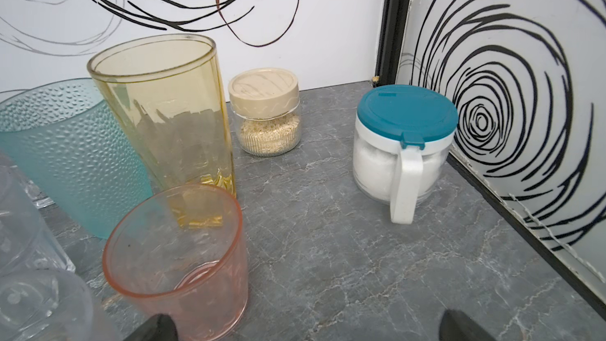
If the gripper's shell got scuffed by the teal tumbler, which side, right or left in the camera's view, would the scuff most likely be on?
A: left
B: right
A: left
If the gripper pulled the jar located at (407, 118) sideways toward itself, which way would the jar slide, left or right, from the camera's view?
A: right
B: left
B: left
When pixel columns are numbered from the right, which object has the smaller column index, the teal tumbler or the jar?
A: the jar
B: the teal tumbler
A: the jar
